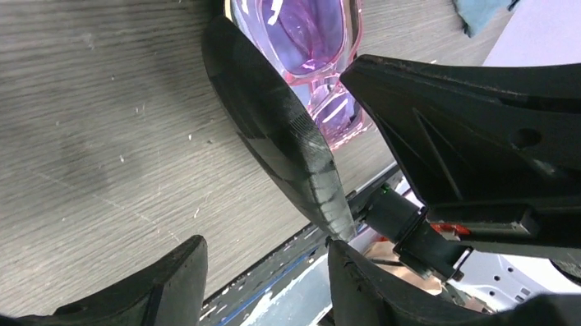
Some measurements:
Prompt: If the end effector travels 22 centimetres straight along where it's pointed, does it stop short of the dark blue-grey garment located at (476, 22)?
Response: yep

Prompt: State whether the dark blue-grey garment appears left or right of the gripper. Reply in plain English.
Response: Pretty sure it's right.

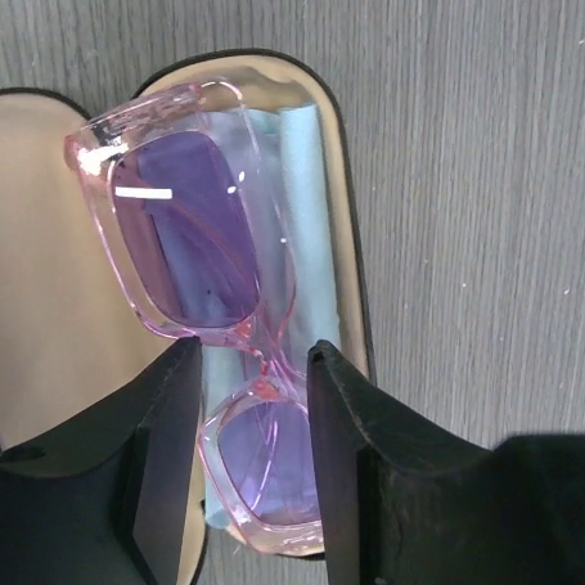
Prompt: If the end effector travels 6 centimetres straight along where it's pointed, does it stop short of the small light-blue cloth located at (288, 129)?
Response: nope

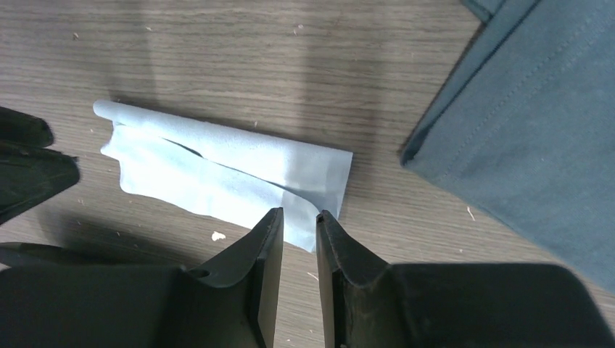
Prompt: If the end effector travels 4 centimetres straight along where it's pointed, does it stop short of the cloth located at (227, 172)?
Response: nope

